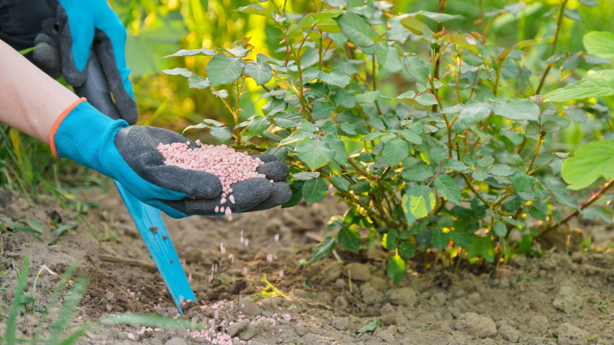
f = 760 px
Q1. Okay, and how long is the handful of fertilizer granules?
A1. 0.110 metres

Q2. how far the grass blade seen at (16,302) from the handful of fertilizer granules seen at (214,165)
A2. 0.208 metres

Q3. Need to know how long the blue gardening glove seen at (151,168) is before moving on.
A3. 0.213 metres

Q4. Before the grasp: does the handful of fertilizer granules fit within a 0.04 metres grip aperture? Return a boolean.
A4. false

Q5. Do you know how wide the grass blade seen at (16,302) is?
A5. 0.006 metres

